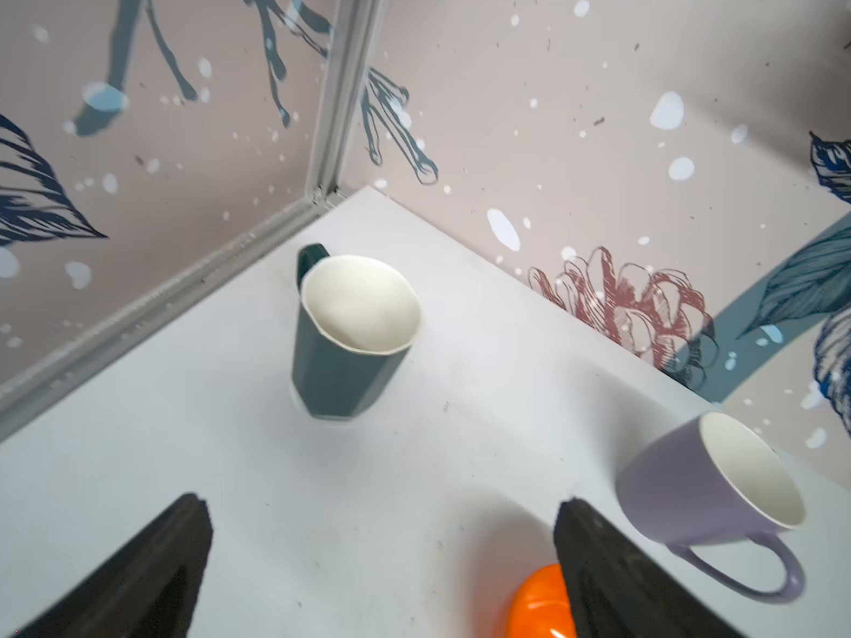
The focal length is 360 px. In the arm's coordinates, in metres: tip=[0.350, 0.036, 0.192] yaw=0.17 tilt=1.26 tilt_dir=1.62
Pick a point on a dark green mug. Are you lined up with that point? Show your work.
Dark green mug: pixel (358, 301)
Going straight down, the gripper lands at: (288, 609)
Error right in the image ≈ 0.011 m
Error up in the image ≈ 0.172 m
Image right, in the arm's axes = (cos(yaw), sin(yaw)) = (cos(0.17), sin(0.17)) = (0.986, 0.169)
Image up, in the arm's axes = (-sin(yaw), cos(yaw)) = (-0.169, 0.986)
Move = error right × image right + error up × image up = 0.011 × (0.986, 0.169) + 0.172 × (-0.169, 0.986) = (-0.018, 0.171) m
Goal = tip + move = (0.350, 0.036) + (-0.018, 0.171) = (0.332, 0.207) m
Distance to move = √((-0.018)² + 0.171²) = 0.172 m
Lined up (within 0.02 m)? 0.172 ≥ 0.02, so no
